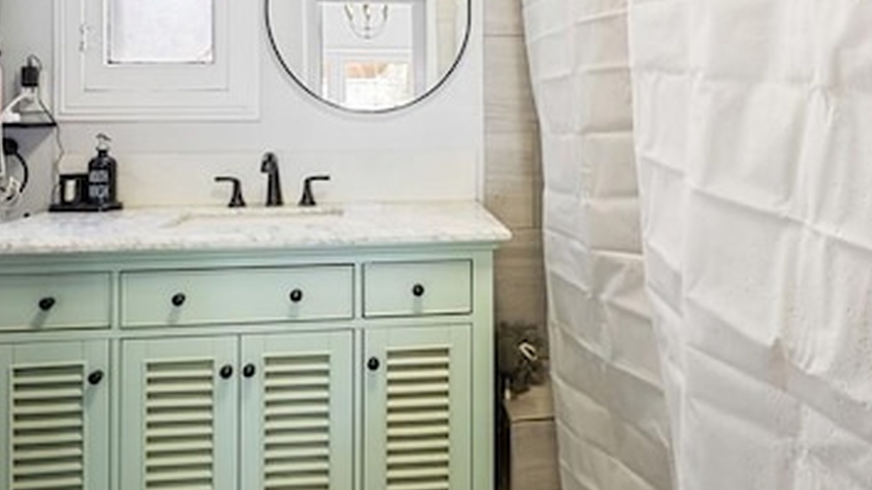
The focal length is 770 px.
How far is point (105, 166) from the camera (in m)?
2.322
